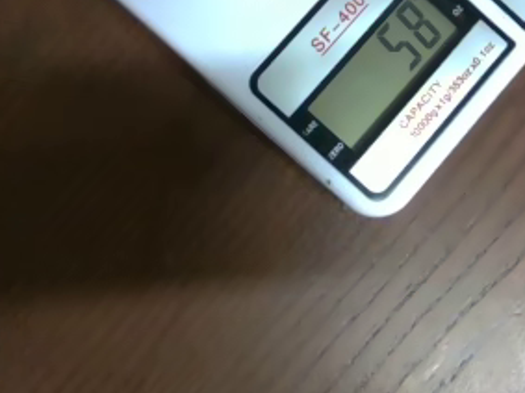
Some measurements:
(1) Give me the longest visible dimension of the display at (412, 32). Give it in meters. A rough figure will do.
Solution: 0.05 meters
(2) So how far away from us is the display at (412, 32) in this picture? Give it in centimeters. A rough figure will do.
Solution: 19 centimeters
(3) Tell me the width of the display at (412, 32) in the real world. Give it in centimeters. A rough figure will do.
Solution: 2 centimeters
